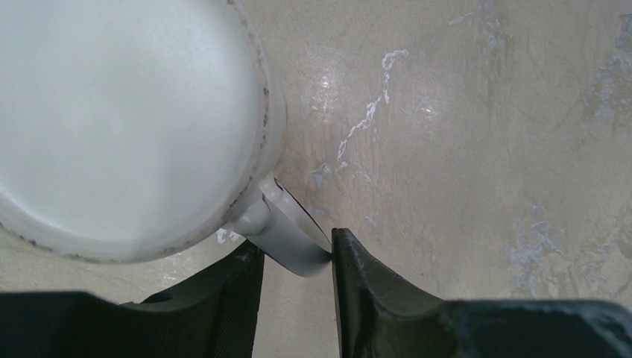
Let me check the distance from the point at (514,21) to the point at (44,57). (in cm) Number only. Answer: 24.4
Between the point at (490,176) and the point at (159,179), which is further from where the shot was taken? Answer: point at (490,176)
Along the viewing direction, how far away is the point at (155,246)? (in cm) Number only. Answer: 9.4
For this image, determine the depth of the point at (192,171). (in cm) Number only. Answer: 9.0
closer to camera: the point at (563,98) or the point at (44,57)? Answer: point at (44,57)
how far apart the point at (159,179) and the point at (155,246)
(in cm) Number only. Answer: 2.0
